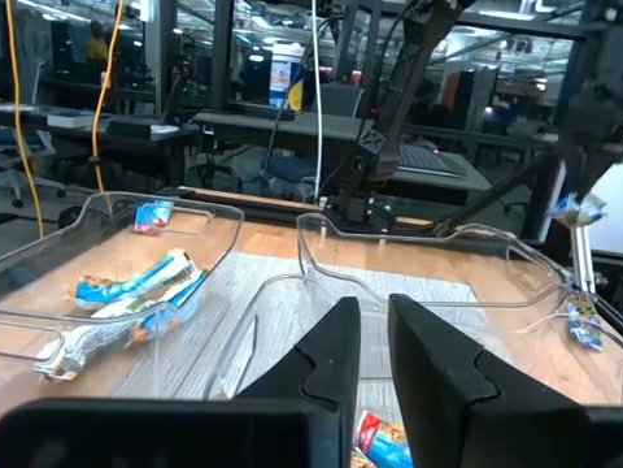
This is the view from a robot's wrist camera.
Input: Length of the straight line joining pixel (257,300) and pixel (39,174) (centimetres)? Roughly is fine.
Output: Around 363 cm, point to point.
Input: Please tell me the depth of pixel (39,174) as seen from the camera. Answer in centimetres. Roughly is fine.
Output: Looks like 340 cm.
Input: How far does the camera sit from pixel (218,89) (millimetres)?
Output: The depth is 1125 mm.
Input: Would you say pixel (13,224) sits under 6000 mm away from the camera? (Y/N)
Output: Y.
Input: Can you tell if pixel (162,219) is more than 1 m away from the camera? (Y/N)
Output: N.
